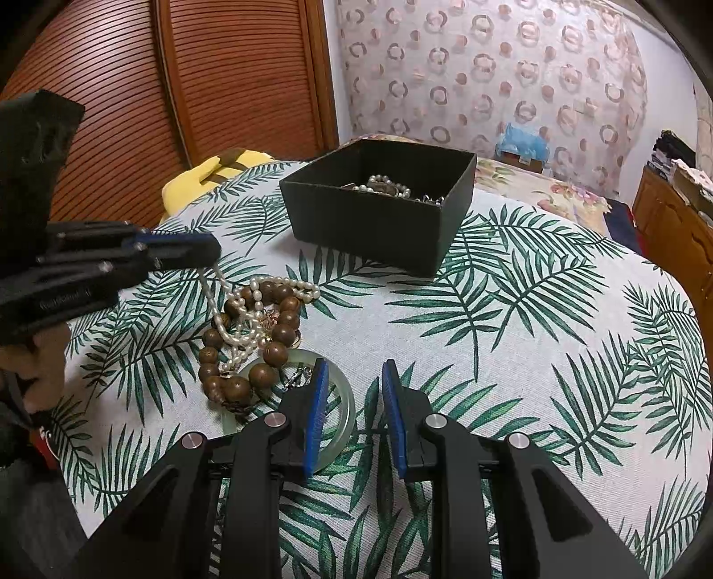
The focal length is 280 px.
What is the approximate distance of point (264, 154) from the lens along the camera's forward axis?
66.8 cm

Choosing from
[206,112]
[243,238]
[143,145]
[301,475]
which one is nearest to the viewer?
[301,475]

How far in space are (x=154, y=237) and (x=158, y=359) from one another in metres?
0.093

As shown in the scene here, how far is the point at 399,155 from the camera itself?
0.820ft

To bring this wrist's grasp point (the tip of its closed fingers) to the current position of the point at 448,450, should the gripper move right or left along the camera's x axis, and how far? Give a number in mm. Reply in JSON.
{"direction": "right", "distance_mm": 25}

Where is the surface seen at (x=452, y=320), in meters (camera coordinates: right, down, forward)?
(0.059, 0.012, 0.159)

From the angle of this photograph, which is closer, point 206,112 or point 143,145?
point 143,145

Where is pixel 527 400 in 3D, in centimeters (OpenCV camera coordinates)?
(9.1, 5.3, 11.7)

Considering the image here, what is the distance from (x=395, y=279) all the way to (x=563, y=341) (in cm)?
12.4

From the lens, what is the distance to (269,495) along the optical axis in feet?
0.166

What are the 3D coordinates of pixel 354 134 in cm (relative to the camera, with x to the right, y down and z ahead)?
(-0.7, -142.4, 204.5)

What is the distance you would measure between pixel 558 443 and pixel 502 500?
3.12 inches

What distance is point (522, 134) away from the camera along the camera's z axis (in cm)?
135.8

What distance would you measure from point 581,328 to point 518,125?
1.981 m

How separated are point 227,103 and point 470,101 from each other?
5.220 ft

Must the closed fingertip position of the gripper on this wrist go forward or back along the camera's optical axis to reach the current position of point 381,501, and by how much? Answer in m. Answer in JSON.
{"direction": "back", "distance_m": 0.033}

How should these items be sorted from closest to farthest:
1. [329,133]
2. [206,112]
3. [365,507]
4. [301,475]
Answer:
[301,475]
[365,507]
[206,112]
[329,133]

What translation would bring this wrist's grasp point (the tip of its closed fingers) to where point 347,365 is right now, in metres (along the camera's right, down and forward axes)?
(-0.005, -0.001, 0.017)

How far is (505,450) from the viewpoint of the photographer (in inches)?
2.49

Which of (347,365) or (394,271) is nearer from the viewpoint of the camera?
(347,365)

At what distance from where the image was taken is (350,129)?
201.6cm

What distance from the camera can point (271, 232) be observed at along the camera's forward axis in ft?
0.818

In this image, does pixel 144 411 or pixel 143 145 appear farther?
pixel 143 145

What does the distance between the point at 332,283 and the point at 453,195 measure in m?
0.102

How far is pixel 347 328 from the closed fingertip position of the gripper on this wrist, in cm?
4.0

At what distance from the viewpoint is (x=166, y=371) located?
0.151 metres

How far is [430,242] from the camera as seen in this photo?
162 millimetres
